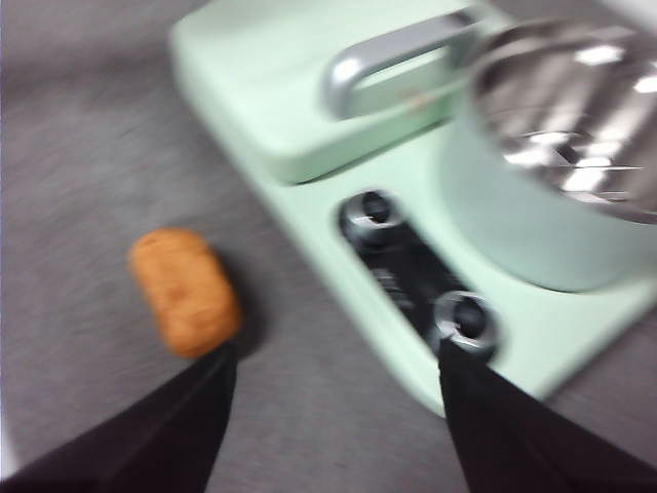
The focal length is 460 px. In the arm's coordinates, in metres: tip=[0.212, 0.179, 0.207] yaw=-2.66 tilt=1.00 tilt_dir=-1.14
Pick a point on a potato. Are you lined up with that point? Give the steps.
Potato: pixel (183, 281)
Spot straight below the gripper: (312, 479)
Offset right in the image ~ -0.084 m
Offset up in the image ~ 0.099 m
Image right, in the arm's axes = (cos(yaw), sin(yaw)) = (cos(-2.66), sin(-2.66)) = (-0.886, -0.463)
Image up, in the arm's axes = (-sin(yaw), cos(yaw)) = (0.463, -0.886)
Move = offset right * image right + offset up * image up = -0.084 * (-0.886, -0.463) + 0.099 * (0.463, -0.886) = (0.120, -0.049) m
New position = tip + move = (0.212, 0.179) + (0.120, -0.049) = (0.332, 0.130) m
Length of the move = sqrt(0.120**2 + (-0.049)**2) = 0.130 m
Lined up (within 0.02 m)? 0.130 >= 0.02, so no
